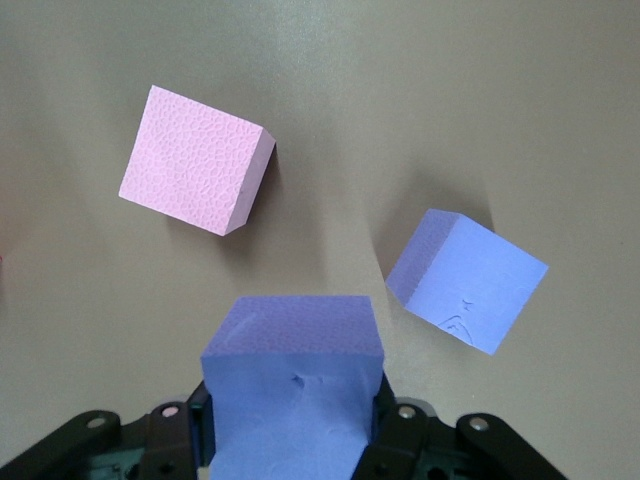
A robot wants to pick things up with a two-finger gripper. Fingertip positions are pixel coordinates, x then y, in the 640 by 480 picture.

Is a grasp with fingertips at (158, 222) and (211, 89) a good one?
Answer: Yes

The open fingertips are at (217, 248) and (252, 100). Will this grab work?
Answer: Yes

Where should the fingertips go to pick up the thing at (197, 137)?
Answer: [[200, 237], [240, 102]]

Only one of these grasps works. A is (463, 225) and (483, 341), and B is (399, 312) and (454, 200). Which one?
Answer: B

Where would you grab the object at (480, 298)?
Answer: [[411, 324], [503, 223]]

